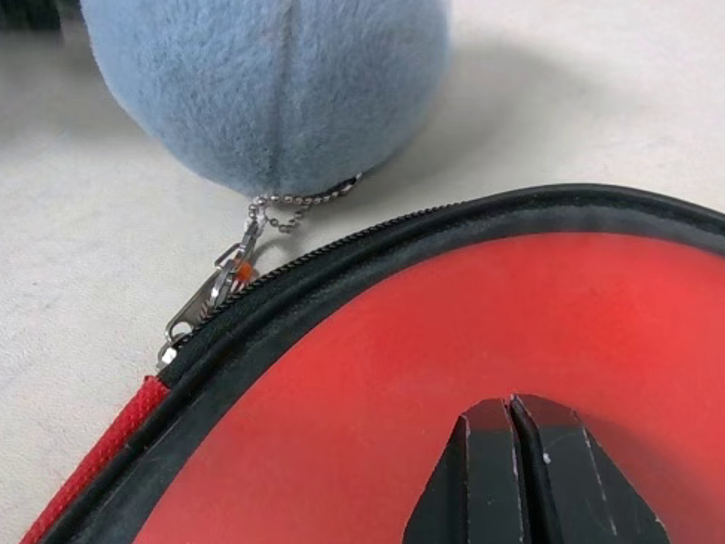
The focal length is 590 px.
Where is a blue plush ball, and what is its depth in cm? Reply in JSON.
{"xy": [270, 78], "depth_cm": 10.9}
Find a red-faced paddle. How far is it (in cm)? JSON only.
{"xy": [596, 352], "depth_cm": 11.2}
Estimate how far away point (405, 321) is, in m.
0.113
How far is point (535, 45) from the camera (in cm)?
18.2
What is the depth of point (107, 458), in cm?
9.8
